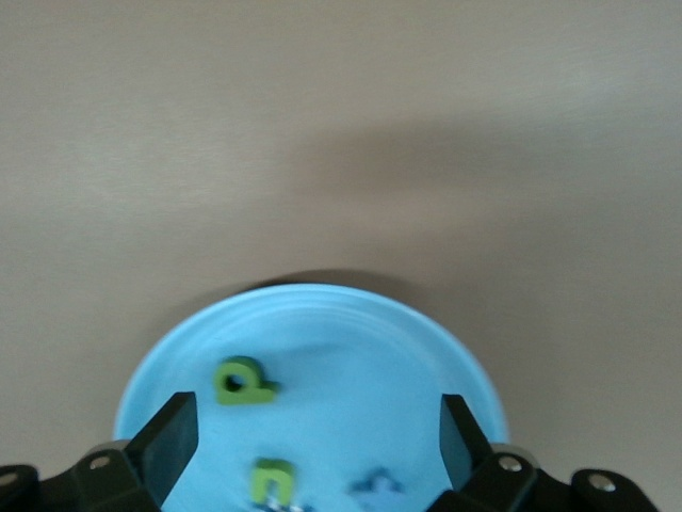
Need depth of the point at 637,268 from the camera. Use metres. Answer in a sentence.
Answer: From the lens, the point at 637,268 is about 0.222 metres away.
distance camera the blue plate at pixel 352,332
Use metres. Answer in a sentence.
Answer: Relative to the camera, the blue plate at pixel 352,332 sits at a depth of 0.217 metres.
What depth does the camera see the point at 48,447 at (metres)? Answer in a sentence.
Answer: From the lens, the point at 48,447 is about 0.233 metres away.
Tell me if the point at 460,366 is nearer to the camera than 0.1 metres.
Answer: no
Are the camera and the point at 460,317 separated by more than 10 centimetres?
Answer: yes
